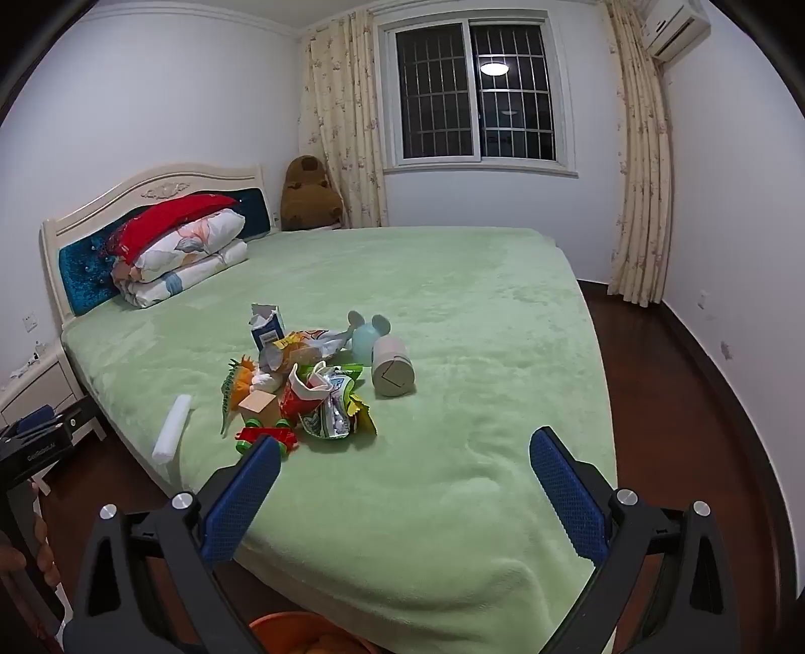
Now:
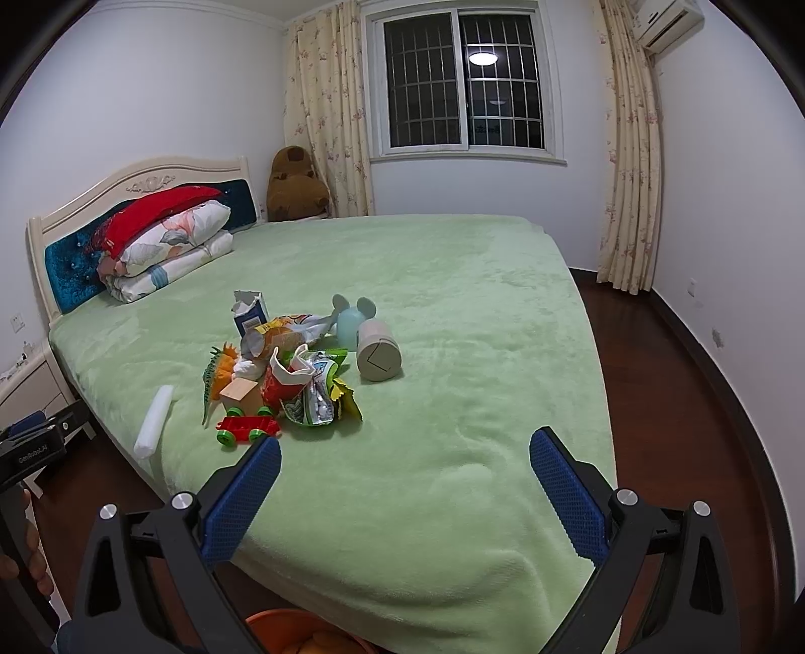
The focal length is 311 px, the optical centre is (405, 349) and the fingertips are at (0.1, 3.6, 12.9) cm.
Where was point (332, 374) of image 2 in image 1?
[349, 391]
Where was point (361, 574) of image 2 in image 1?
[374, 579]
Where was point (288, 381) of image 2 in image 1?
[306, 396]
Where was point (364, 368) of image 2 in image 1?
[379, 383]
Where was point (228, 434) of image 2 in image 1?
[247, 445]
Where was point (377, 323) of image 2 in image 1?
[392, 340]
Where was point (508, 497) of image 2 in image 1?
[515, 510]
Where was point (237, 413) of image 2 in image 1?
[255, 425]
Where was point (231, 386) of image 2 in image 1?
[250, 398]
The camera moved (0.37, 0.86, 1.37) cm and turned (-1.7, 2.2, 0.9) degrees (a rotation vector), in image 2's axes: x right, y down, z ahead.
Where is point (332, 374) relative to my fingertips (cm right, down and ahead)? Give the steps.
Same point in image 1: (349, 391)
Lens distortion: small
With the camera's turn undone = (349, 391) rotated by (1.7, -2.2, -0.9) degrees = (337, 383)
Shift in y = 383 - 374 = 9 px, too small to triangulate
Depth by eye ~ 27.6 cm
Right of the camera ~ -6.7 cm
Down from the camera ~ 2.3 cm
From the fingertips = (right, down, depth) - fingertips = (-6.7, 2.3, 27.6) - (0.1, 3.6, 12.9) = (-6.8, -1.3, 14.7) cm
Between the fingers? no
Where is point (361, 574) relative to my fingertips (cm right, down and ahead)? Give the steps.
Same point in image 1: (374, 579)
Lens distortion: too large to triangulate
Depth by eye ~ 17.2 cm
Right of the camera ~ -3.1 cm
Down from the camera ~ 15.6 cm
From the fingertips = (right, down, depth) - fingertips = (-3.1, 15.6, 17.2) - (0.1, 3.6, 12.9) = (-3.2, 12.0, 4.3) cm
Between the fingers? no
